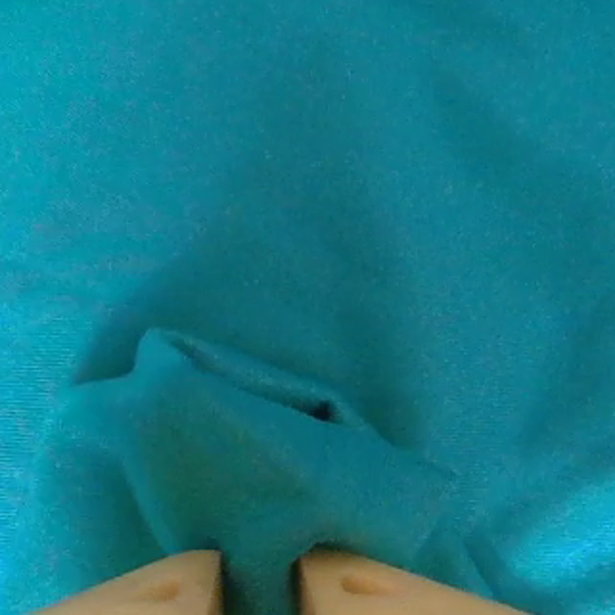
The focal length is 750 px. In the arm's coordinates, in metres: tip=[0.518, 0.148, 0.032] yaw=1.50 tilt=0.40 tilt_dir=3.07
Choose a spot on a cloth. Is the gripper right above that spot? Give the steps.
Cloth: pixel (115, 205)
Going straight down, the gripper lands at: (260, 585)
Offset right in the picture ≈ -0.018 m
Offset up in the picture ≈ 0.049 m
Picture right, in the arm's axes = (cos(yaw), sin(yaw)) = (cos(1.50), sin(1.50)) = (0.071, 0.997)
Picture up, in the arm's axes = (-sin(yaw), cos(yaw)) = (-0.997, 0.071)
Move = offset right × picture right + offset up × picture up = -0.018 × (0.071, 0.997) + 0.049 × (-0.997, 0.071) = (-0.050, -0.014) m
New position = tip + move = (0.518, 0.148) + (-0.050, -0.014) = (0.468, 0.134) m
Distance to move = √((-0.050)² + (-0.014)²) = 0.052 m
Lined up (within 0.02 m)? 0.052 ≥ 0.02, so no
